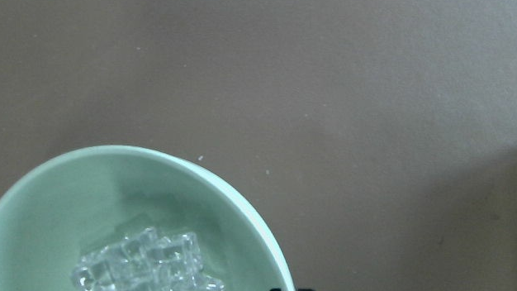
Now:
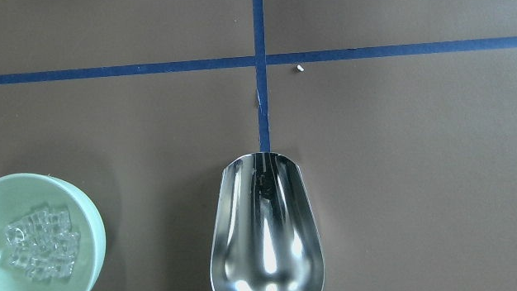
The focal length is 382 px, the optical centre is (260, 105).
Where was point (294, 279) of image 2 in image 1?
out of view
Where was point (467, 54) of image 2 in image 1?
out of view
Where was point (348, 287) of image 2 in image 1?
out of view
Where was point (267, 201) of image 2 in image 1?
out of view
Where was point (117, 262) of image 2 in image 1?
out of view
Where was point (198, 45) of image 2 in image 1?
out of view
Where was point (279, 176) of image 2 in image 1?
out of view
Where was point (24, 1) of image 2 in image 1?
out of view
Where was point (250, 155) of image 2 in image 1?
out of view
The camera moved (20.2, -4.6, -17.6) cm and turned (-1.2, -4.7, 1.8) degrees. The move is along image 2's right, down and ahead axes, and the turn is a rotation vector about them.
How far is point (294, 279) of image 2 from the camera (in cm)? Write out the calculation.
In image 1: out of view, so can't triangulate
Depth ~ 33.4 cm
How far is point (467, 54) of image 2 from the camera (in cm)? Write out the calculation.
In image 1: out of view, so can't triangulate
Depth ~ 35.6 cm
